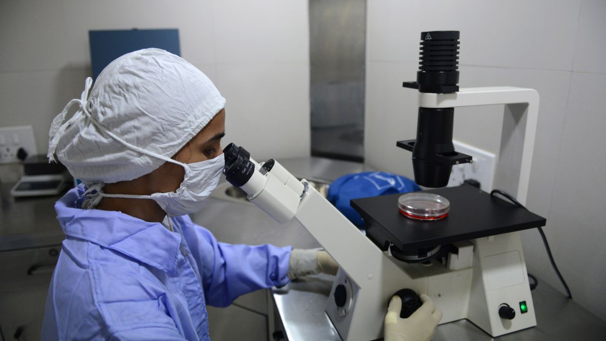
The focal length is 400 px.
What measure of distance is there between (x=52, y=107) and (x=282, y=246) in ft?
4.38

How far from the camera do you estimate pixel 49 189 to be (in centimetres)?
181

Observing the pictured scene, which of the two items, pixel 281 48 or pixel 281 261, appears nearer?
pixel 281 261

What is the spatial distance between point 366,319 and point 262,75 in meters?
1.51

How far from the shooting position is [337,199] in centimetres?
150

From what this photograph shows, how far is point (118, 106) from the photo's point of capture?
75cm

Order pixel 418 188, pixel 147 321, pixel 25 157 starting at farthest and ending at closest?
pixel 25 157
pixel 418 188
pixel 147 321

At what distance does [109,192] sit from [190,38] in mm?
1296

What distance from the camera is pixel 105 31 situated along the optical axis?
169 centimetres

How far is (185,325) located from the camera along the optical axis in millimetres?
848

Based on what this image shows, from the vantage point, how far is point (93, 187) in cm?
86

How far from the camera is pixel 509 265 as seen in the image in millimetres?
919

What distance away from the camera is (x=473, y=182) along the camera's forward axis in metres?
1.28

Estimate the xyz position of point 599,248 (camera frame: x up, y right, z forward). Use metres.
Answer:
(-0.18, 0.70, 0.96)

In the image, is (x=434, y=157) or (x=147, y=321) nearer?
(x=147, y=321)

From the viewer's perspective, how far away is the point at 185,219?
1.11 meters

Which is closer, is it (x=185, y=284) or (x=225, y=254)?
(x=185, y=284)

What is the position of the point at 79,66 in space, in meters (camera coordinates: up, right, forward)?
(0.48, -1.04, 1.87)

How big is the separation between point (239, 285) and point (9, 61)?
1530mm

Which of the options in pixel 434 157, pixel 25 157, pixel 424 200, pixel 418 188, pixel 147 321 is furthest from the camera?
pixel 25 157

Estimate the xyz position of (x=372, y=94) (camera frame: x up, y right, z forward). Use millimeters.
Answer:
(380, 351, 2029)

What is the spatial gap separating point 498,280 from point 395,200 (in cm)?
30

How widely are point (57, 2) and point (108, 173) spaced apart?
55.6 inches
